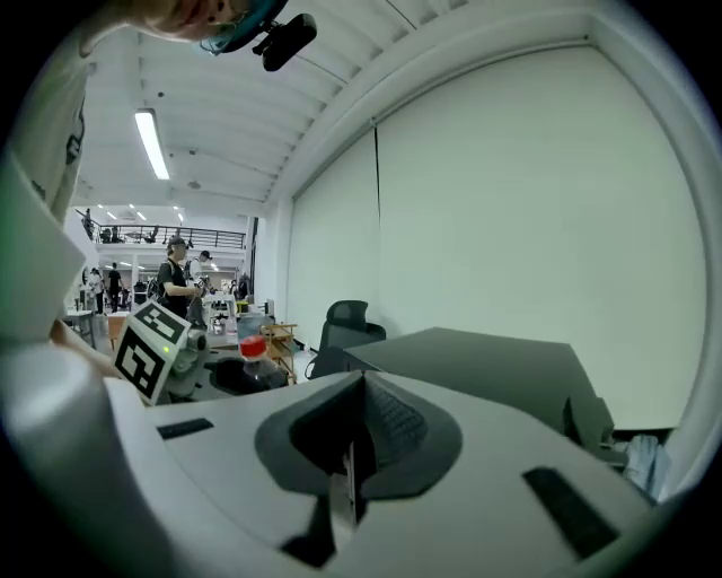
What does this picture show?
It is a wide fisheye view past a gripper into a large white room, with pale panels on the right, part of a person close by at the upper left and more people further back.
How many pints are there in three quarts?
There are 6 pints in three quarts.
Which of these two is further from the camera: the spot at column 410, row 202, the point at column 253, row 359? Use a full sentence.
Comparing the point at column 253, row 359 and the spot at column 410, row 202, the more distant object is the spot at column 410, row 202.
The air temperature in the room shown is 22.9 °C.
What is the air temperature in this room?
The air temperature in the room is 22.9 °C.
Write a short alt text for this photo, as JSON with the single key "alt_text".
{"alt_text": "Fisheye view from a gripper in a bright indoor workspace, with people in the background"}
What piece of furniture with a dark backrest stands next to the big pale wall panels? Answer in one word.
Chair
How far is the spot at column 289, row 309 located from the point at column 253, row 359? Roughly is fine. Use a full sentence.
A straight line from the spot at column 289, row 309 to the point at column 253, row 359 would be 250 centimetres long.
